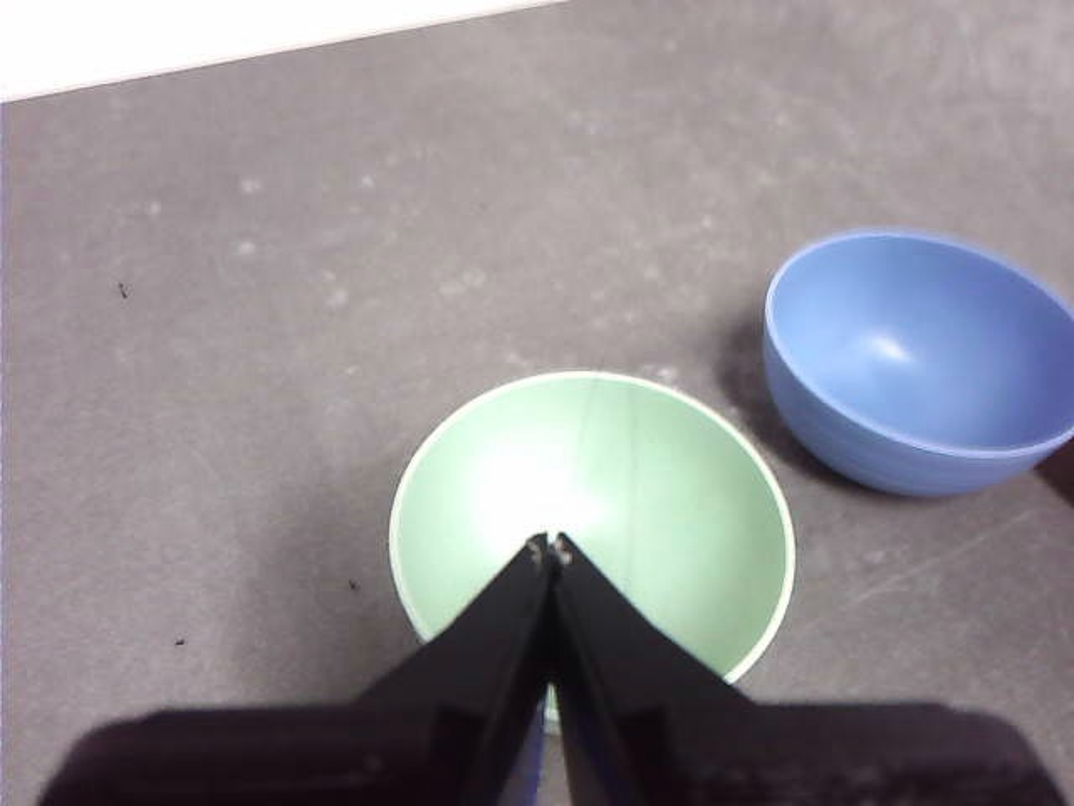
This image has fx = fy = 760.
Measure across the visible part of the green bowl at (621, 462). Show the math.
Physical size: about 15.0 cm
Opposite edges: (398, 490), (792, 544)
Size in the image = sqrt((792 - 398)^2 + (544 - 490)^2) = 398 px
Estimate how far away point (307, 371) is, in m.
0.43
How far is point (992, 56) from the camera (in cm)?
71.2
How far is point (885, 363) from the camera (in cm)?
43.5
